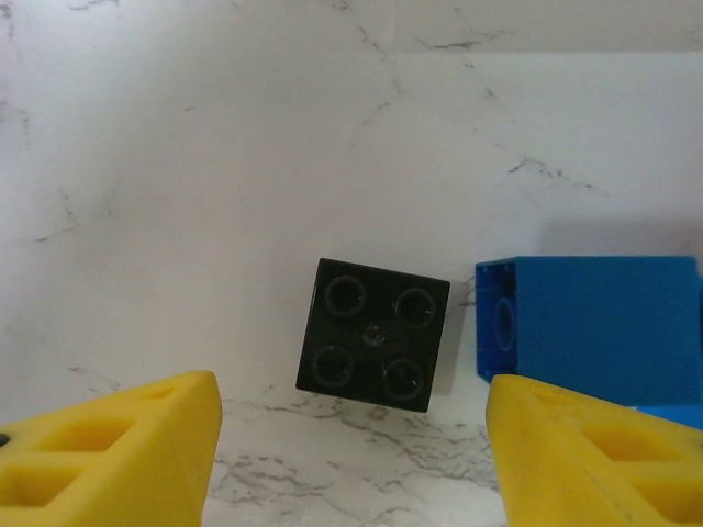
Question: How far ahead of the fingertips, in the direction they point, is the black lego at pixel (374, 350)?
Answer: ~0.4 inches

